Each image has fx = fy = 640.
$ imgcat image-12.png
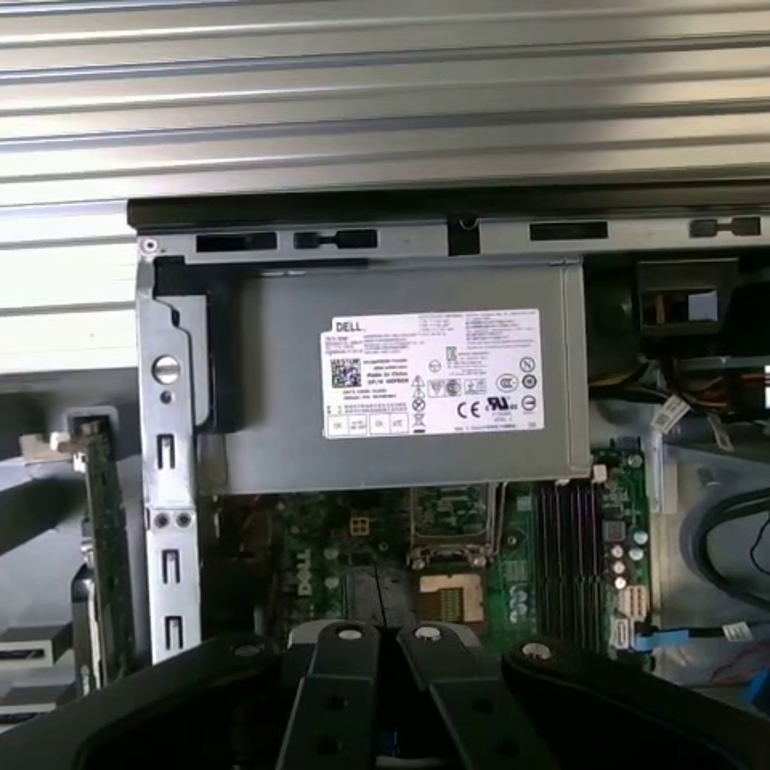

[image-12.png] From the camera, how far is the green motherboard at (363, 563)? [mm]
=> In camera coordinates, the green motherboard at (363, 563) has a depth of 363 mm.
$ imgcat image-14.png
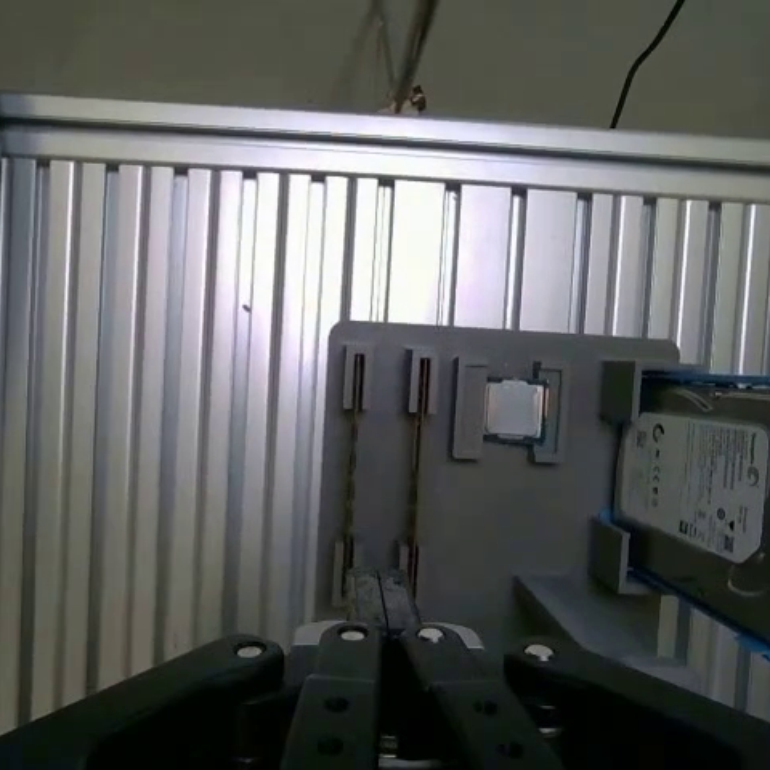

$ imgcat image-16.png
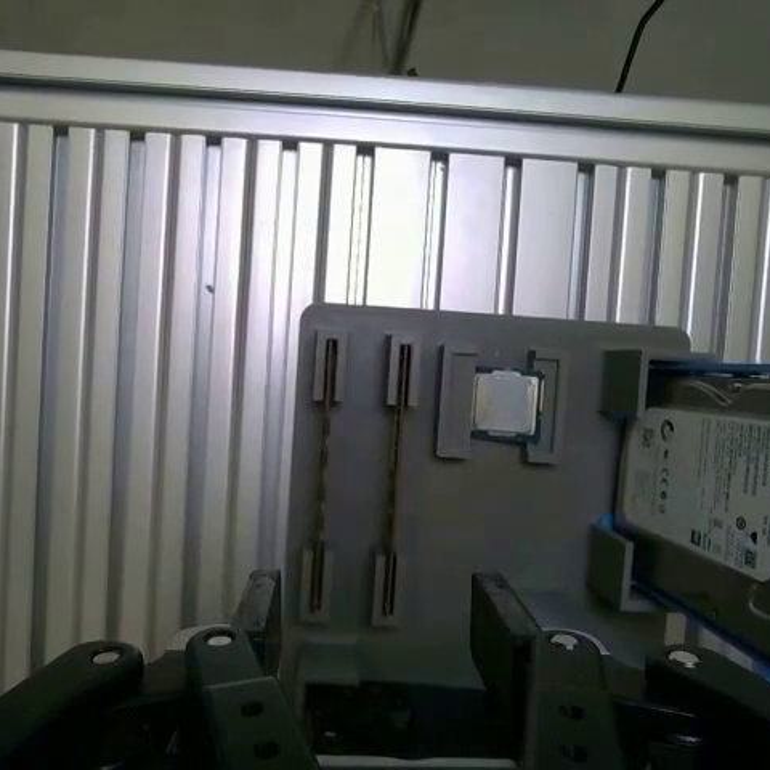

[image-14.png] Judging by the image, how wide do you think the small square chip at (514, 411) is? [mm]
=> The real width of the small square chip at (514, 411) is roughly 33 mm.
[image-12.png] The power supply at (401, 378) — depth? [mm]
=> The power supply at (401, 378) lies at roughly 223 mm from the camera.
